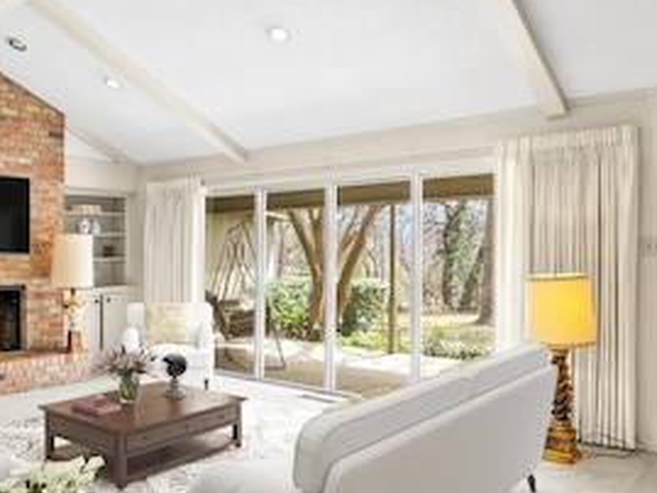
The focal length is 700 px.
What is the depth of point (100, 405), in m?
4.182
